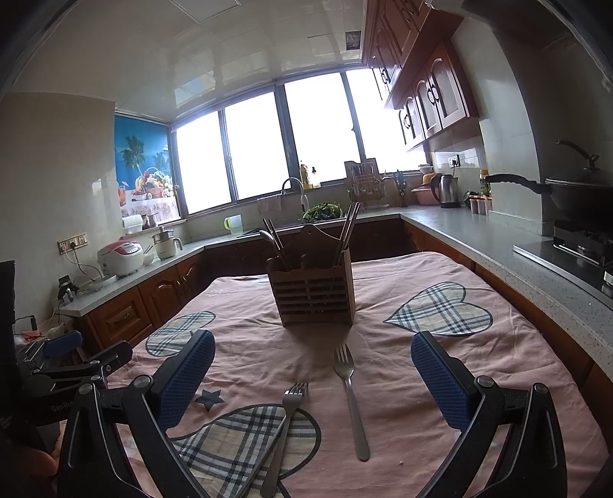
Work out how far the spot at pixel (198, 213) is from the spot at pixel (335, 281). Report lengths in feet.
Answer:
8 ft.
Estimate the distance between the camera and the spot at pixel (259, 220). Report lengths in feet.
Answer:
7 ft.
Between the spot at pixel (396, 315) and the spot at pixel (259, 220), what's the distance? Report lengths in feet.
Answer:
6 ft.
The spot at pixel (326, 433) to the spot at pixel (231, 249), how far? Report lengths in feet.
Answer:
5 ft.
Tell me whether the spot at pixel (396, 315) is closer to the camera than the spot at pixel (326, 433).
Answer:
No.
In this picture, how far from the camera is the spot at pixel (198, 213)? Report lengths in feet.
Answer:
8 ft.
